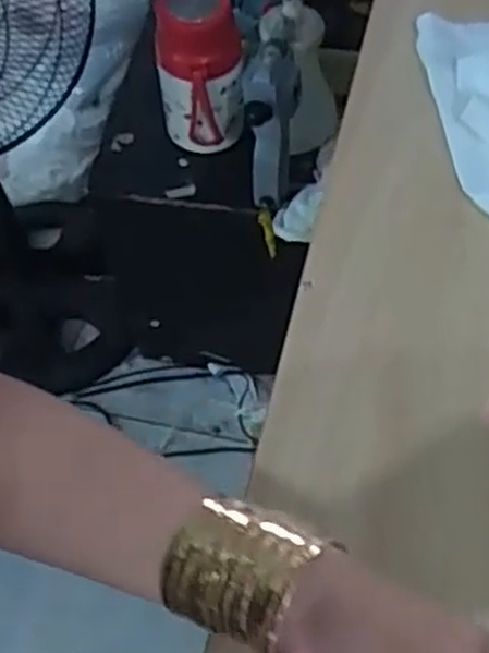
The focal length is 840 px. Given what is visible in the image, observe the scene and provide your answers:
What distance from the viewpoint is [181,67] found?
935mm

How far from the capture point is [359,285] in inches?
20.64

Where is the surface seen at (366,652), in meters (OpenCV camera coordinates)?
(0.040, 0.107, 0.277)

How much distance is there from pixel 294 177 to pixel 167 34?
0.756 feet

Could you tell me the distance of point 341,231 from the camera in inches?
21.81

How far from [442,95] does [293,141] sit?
441mm

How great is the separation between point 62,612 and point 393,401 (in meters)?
0.894

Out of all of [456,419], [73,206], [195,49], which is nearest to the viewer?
[456,419]

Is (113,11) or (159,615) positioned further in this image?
(113,11)

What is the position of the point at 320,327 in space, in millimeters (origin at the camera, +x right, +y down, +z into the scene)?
(47, 1, 513)

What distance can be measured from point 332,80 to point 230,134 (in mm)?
156

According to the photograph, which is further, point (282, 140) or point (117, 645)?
point (117, 645)

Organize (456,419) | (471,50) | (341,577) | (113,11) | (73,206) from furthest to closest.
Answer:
(73,206) > (113,11) > (471,50) > (456,419) > (341,577)

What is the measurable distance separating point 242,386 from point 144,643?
0.413 metres

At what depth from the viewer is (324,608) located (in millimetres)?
297

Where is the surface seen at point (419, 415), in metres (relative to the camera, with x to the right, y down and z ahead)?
(0.104, 0.053, 0.490)

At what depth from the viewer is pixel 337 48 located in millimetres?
1021

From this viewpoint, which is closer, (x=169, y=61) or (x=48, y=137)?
(x=169, y=61)

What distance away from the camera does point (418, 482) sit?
48.3cm

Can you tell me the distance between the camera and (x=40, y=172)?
1550 millimetres

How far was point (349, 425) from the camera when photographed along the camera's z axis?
0.495m

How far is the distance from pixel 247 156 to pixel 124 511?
2.357 feet

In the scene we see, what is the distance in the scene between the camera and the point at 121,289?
138.7 cm
